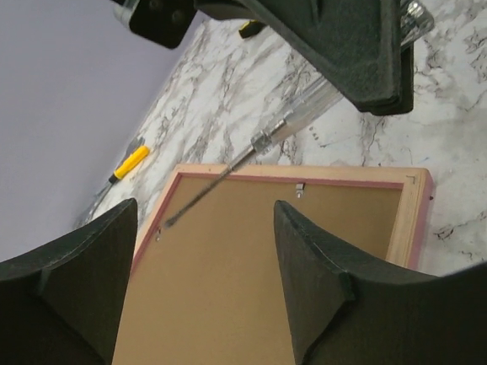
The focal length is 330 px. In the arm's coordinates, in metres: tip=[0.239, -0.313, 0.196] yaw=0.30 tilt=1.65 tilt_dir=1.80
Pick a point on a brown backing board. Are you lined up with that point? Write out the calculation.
Brown backing board: at (205, 303)
Where the gripper would land if it went straight down: (354, 320)
Error right in the image ≈ -0.142 m
Error up in the image ≈ 0.050 m
Image right, in the arm's axes = (cos(yaw), sin(yaw)) = (cos(0.30), sin(0.30)) = (0.955, 0.296)
Image up, in the arm's axes = (-sin(yaw), cos(yaw)) = (-0.296, 0.955)
Move = error right · image right + error up · image up = -0.142 · (0.955, 0.296) + 0.050 · (-0.296, 0.955) = (-0.150, 0.006) m
Goal = tip + move = (0.239, -0.313) + (-0.150, 0.006) = (0.089, -0.307) m
Distance to move = √((-0.150)² + 0.006²) = 0.150 m
Lined up (within 0.02 m)? 0.150 ≥ 0.02, so no
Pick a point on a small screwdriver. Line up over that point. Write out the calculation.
Small screwdriver: at (321, 95)
Where the gripper would land if it went straight down: (354, 320)
Error right in the image ≈ 0.067 m (measured in the arm's xy plane; from this camera angle, the point appears left of the landing spot)
Error up in the image ≈ 0.004 m
Image right, in the arm's axes = (cos(yaw), sin(yaw)) = (cos(0.30), sin(0.30)) = (0.955, 0.296)
Image up, in the arm's axes = (-sin(yaw), cos(yaw)) = (-0.296, 0.955)
Move = error right · image right + error up · image up = 0.067 · (0.955, 0.296) + 0.004 · (-0.296, 0.955) = (0.063, 0.024) m
Goal = tip + move = (0.239, -0.313) + (0.063, 0.024) = (0.302, -0.289) m
Distance to move = √(0.063² + 0.024²) = 0.067 m
Lined up already (within 0.02 m)? 0.067 ≥ 0.02, so no
